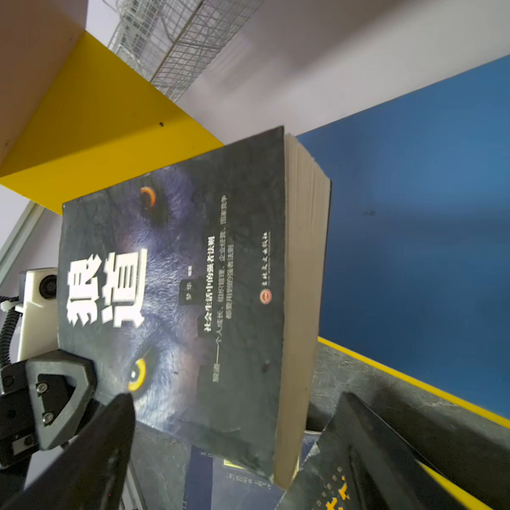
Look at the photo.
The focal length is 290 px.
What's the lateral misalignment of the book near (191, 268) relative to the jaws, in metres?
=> About 0.020 metres left, I think.
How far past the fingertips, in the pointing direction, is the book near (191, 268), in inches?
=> 2.7 inches ahead.
